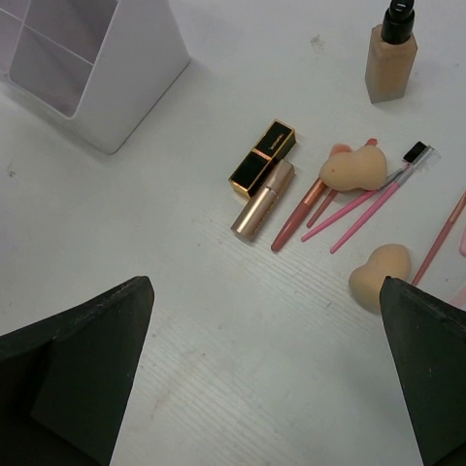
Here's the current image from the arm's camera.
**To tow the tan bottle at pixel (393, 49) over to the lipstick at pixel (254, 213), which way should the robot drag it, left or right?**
left

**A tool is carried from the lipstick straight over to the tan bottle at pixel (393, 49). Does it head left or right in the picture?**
right

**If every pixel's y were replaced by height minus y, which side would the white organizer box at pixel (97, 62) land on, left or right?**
left

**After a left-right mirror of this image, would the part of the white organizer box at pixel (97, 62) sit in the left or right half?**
right

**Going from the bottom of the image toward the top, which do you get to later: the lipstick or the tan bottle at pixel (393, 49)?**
the tan bottle

